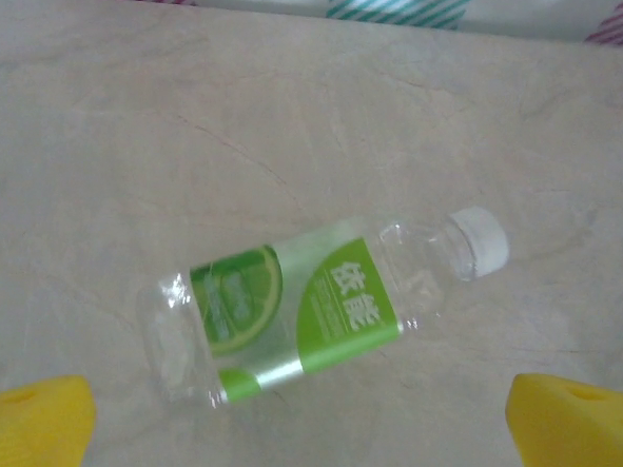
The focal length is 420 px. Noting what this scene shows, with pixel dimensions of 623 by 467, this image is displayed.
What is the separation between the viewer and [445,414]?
0.205 m

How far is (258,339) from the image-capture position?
15.5 centimetres

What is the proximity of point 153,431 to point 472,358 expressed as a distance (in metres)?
0.163

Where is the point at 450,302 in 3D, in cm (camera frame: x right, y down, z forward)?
(7.4, 3.6, 22.1)

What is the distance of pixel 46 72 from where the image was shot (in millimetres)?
244

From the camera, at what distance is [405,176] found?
0.787 feet

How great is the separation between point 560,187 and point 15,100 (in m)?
0.324

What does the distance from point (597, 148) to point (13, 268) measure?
13.35 inches

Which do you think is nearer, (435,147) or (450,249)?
(450,249)

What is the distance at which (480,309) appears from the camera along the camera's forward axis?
0.221 meters

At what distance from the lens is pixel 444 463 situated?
0.652ft

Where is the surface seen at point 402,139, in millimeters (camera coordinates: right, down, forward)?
(53, -55, 247)

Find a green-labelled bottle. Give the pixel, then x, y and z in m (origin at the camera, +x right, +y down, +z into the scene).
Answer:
(313,308), at (0.001, 0.029, 0.158)

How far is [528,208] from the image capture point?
0.240 m

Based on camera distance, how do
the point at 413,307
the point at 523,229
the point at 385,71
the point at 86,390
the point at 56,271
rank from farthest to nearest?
the point at 385,71, the point at 523,229, the point at 56,271, the point at 413,307, the point at 86,390

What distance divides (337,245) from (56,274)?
0.152 m

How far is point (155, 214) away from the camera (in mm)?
224

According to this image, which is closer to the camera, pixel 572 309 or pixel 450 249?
pixel 450 249
